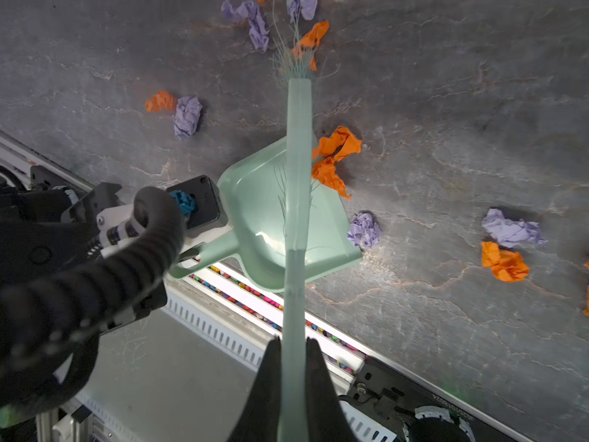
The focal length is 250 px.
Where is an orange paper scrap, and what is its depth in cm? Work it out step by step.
Pixel: (504, 261)
Endpoints: (496, 278), (508, 250)
Span in pixels = √((508 − 496)² + (278 − 250)²) = 30 px
Actual span ≈ 2.6 cm
Distance = focal length × actual span / span in pixels = 250 × 2.6 / 30 = 21.7 cm
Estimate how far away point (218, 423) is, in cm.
42.3
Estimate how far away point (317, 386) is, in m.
0.070
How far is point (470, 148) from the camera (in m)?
0.218
